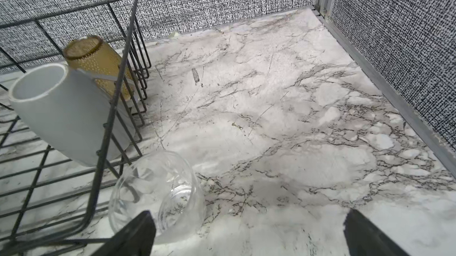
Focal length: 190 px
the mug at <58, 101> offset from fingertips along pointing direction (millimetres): 103
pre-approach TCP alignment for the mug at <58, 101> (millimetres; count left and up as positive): (172, 17)
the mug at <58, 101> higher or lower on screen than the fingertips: higher
